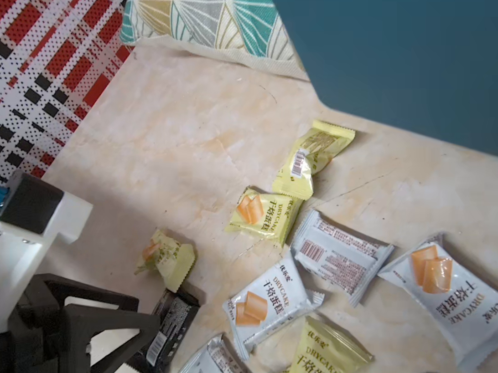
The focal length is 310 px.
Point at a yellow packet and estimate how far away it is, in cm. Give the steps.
Location: (327, 139)
Edge pixels: (285, 194), (335, 125)
Size in pixels = sqrt((335 - 285)^2 + (194 - 125)^2) = 85 px
Physical size ≈ 8.1 cm
Distance = focal length * physical size / size in pixels = 310 * 8.1 / 85 = 29.5 cm
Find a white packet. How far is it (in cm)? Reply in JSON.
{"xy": [479, 319], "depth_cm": 19.9}
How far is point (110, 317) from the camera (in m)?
0.23
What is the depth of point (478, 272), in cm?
22.4
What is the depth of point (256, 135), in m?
0.37
